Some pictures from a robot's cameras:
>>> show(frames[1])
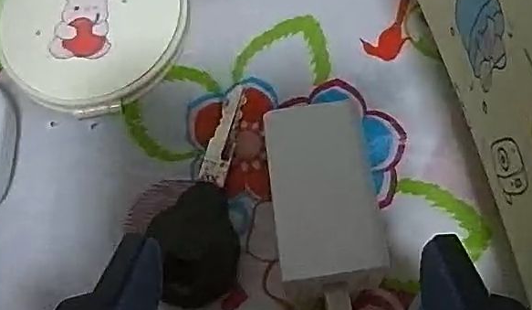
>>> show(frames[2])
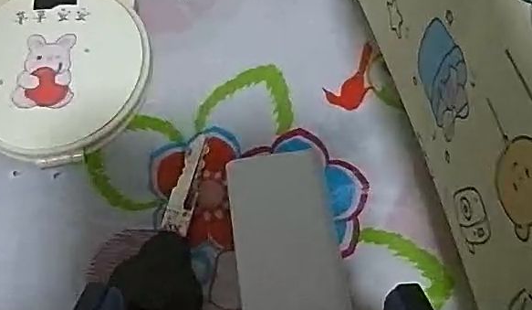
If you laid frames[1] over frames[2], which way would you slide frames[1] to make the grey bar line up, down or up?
down
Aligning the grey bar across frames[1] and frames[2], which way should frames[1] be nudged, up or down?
down
